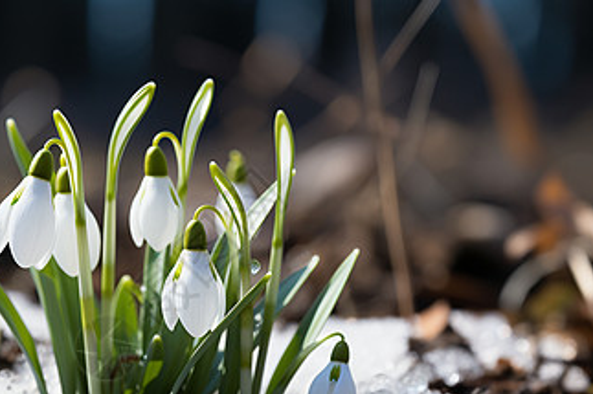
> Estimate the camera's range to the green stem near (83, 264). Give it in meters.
0.312 meters.
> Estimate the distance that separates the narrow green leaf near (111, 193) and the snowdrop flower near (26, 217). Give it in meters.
0.027 meters.
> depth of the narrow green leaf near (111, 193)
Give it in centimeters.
31.2 centimeters.
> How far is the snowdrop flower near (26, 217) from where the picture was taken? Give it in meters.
0.294 meters.
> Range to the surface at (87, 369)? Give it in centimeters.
32.8 centimeters.
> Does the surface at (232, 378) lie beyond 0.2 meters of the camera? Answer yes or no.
Yes.
